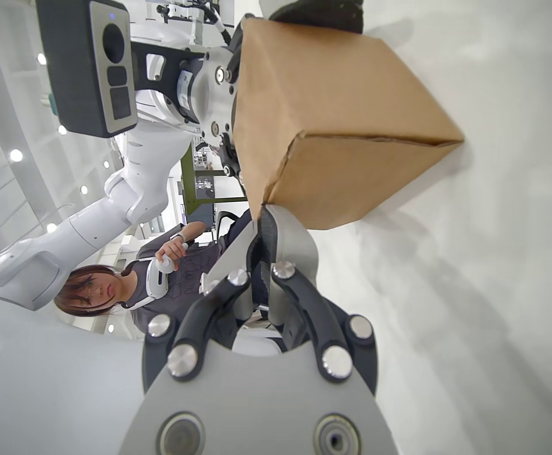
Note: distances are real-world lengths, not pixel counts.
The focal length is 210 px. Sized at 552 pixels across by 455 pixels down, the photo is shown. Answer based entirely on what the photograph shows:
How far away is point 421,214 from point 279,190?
0.252 feet

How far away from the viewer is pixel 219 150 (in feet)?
0.574

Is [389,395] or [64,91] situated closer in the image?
[64,91]

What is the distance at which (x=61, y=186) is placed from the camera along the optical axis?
4319 mm

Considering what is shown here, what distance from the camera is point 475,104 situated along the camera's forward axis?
7.4 cm

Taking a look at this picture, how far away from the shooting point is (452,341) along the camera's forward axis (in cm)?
9.2

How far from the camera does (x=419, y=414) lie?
0.366 feet

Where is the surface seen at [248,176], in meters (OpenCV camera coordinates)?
(-0.012, -0.026, 0.124)

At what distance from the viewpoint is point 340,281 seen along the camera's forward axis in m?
0.184

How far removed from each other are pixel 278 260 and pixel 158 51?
0.629 feet

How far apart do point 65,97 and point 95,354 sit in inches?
14.13

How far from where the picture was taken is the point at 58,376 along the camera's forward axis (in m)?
0.237

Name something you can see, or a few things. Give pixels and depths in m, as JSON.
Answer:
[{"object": "carton", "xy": [345, 104], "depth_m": 0.072}]

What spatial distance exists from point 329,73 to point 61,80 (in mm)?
136

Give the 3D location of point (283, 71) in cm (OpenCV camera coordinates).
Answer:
(0.6, -5.5, 7.4)

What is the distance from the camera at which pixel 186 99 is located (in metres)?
0.178

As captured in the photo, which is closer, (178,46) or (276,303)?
(276,303)

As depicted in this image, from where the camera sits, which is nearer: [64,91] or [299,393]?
[299,393]
